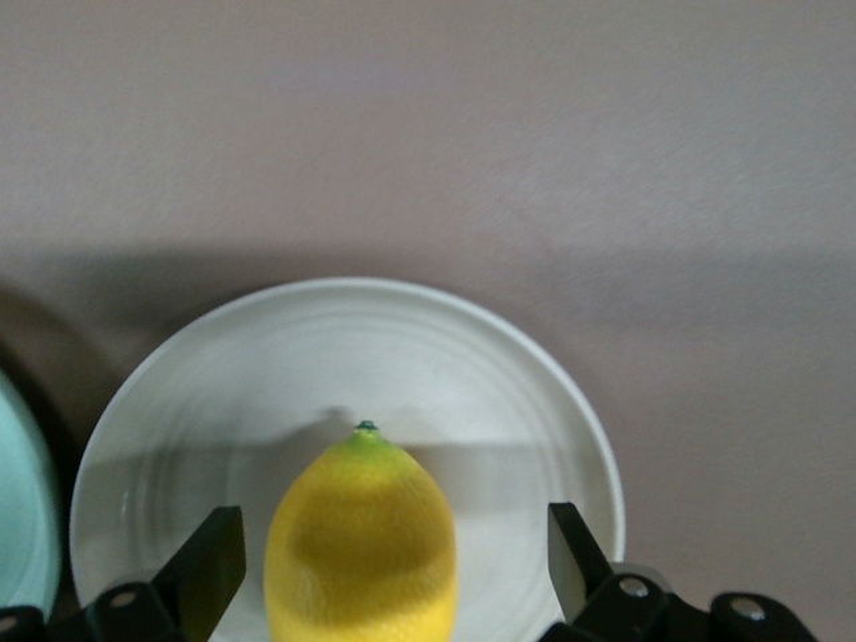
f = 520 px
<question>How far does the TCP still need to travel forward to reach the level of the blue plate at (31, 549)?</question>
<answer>Looks like 1.8 cm.</answer>
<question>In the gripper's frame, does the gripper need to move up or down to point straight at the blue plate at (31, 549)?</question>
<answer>Go down.</answer>
